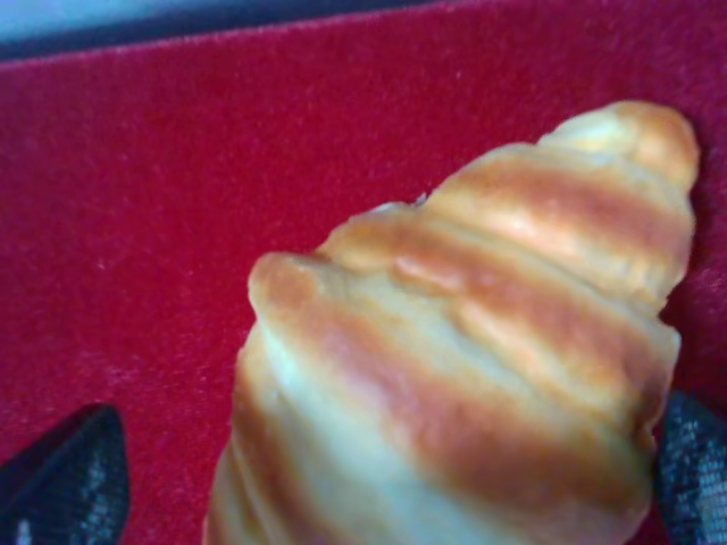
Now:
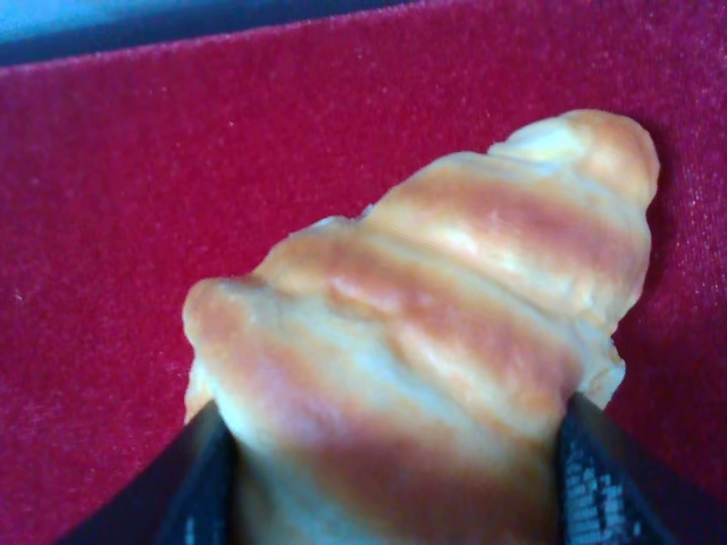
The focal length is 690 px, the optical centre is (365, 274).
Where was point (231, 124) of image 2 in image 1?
[309, 105]
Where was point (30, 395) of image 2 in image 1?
[108, 359]
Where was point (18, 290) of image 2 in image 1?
[102, 259]
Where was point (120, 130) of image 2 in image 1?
[205, 109]
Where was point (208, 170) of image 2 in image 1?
[286, 149]
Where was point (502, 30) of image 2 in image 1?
[570, 20]
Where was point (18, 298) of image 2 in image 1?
[101, 267]
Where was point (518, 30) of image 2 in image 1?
[586, 20]
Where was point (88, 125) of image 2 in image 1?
[174, 104]
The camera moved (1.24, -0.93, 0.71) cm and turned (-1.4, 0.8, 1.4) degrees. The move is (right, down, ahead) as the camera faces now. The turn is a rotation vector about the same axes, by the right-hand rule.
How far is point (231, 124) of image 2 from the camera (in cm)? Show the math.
Match in image 1: (309, 105)
Lens distortion: small
Corrected for the turn = (309, 105) rotated by (1.4, -0.8, -1.4) degrees = (295, 88)
Parallax in x = 295 - 231 = 64 px
Pixels from centre = 295 - 365 = -70 px
Depth = (focal length * move right - pixels from centre * move ahead) / parallax = (690 * 1.24 - (-70) * 0.71) / 64 = (855.6 - (-49.7)) / 64 = 905.3 / 64 = 14.1 cm
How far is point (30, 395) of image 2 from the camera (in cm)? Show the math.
Match in image 1: (108, 359)
Lens distortion: small
Corrected for the turn = (108, 359) rotated by (1.4, -0.8, -1.4) degrees = (100, 349)
Parallax in x = 100 - 30 = 70 px
Pixels from centre = 100 - 365 = -265 px
Depth = (focal length * move right - pixels from centre * move ahead) / parallax = (690 * 1.24 - (-265) * 0.71) / 70 = (855.6 - (-188.15)) / 70 = 1043.75 / 70 = 14.9 cm
